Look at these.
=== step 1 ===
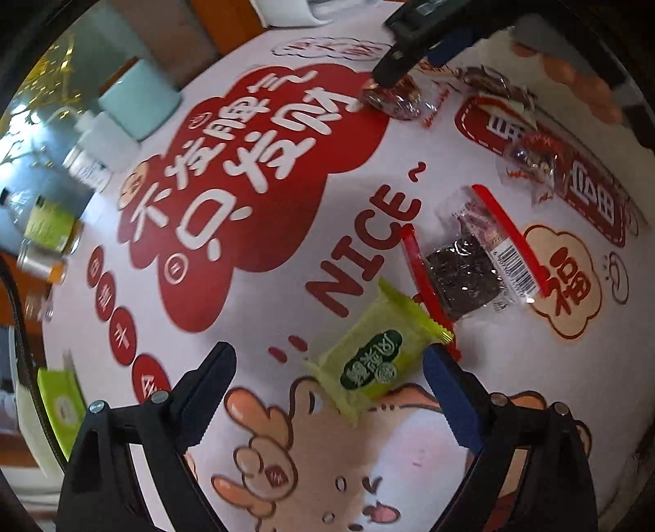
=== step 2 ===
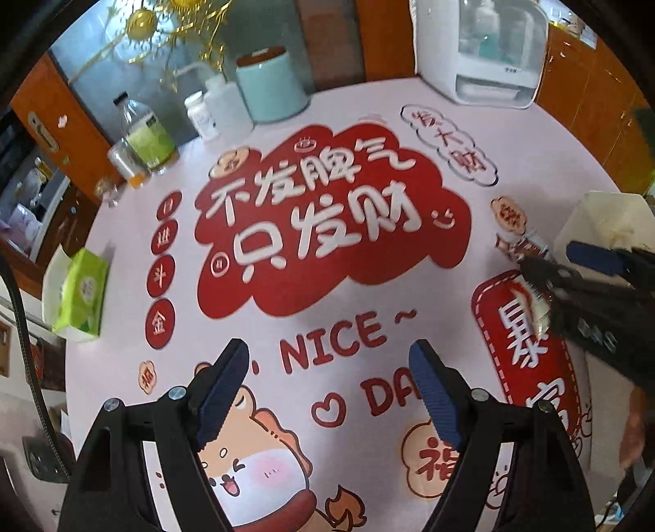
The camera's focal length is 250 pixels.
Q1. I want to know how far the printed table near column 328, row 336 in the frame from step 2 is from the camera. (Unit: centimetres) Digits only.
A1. 21.7

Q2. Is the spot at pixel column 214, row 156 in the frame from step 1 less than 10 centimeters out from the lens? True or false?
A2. False

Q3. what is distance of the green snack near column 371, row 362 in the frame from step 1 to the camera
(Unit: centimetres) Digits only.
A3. 11.9

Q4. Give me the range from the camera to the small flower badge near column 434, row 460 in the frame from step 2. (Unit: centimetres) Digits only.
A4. 15.3

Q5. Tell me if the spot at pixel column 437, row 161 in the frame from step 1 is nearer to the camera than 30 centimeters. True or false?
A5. True

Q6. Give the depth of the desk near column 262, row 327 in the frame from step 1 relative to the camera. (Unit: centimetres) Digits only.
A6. 15.4

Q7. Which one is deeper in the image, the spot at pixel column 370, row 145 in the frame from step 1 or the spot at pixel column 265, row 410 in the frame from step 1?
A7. spot at pixel column 370, row 145 in the frame from step 1

